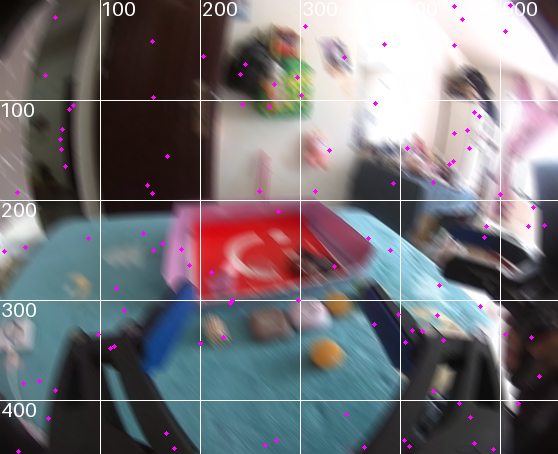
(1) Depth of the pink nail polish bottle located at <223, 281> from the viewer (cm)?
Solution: The pink nail polish bottle located at <223, 281> is at a depth of 29.0cm.
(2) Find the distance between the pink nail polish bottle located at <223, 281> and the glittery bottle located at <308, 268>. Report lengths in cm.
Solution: Going straight from the pink nail polish bottle located at <223, 281> to the glittery bottle located at <308, 268> covers 13.4cm.
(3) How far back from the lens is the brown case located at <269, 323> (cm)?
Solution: The estimated depth of the brown case located at <269, 323> from the camera is 24.0cm.
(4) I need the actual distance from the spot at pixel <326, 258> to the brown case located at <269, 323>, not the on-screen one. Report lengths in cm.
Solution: As the crow flies, the spot at pixel <326, 258> to the brown case located at <269, 323> is 16.8cm.
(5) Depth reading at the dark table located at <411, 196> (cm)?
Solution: The depth of the dark table located at <411, 196> is 112.3cm.
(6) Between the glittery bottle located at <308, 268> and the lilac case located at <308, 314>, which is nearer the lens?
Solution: Out of the lilac case located at <308, 314> and the glittery bottle located at <308, 268>, closest to the camera is the lilac case.
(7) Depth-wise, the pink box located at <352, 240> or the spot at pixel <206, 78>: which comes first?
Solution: The nearer to the camera, of the pink box located at <352, 240> and the spot at pixel <206, 78>, is the pink box located at <352, 240>.
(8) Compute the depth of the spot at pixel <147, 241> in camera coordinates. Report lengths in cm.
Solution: The camera depth at the spot at pixel <147, 241> is 38.7cm.
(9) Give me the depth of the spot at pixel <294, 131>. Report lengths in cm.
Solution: By my estimate, the spot at pixel <294, 131> is 135.0cm from the camera.
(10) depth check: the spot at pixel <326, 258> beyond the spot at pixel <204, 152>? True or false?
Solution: false
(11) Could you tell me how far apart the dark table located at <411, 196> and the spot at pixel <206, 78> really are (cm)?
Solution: The dark table located at <411, 196> and the spot at pixel <206, 78> sit about 129.2cm from each other.
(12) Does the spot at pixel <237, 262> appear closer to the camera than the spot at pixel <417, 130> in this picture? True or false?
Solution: true
